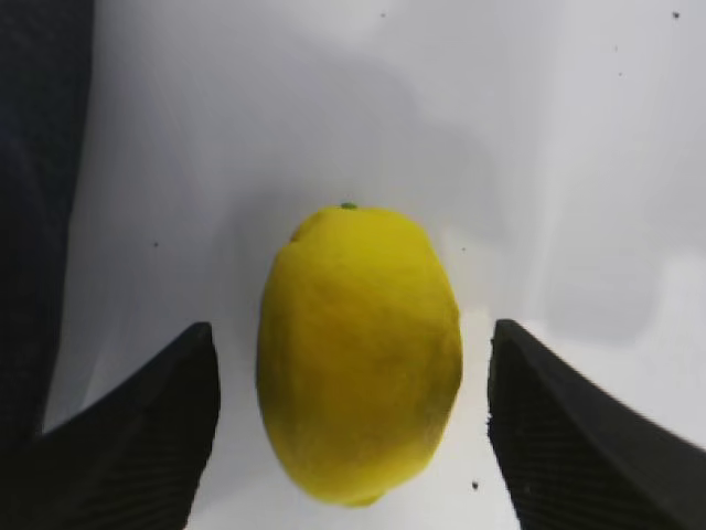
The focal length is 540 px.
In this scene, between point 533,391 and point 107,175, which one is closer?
point 533,391

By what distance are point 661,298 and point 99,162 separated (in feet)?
0.532

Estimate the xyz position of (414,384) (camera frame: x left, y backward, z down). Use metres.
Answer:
(-0.012, -0.106, 0.027)

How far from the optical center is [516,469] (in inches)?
4.01

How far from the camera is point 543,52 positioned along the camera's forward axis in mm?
142

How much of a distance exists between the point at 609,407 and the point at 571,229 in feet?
0.214

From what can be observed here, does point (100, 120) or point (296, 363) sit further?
point (100, 120)

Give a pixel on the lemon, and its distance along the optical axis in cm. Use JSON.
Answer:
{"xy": [359, 353], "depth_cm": 10.7}

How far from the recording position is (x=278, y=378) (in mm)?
115

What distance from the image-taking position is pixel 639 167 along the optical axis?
13.7cm

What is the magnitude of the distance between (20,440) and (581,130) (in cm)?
16.3

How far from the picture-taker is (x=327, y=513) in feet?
0.493

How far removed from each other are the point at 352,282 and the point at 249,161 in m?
0.065

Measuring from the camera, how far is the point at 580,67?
0.140 meters

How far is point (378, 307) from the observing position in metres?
0.108

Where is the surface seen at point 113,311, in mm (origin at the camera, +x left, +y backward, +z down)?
(73, -164, 20)

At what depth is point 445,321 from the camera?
0.362ft
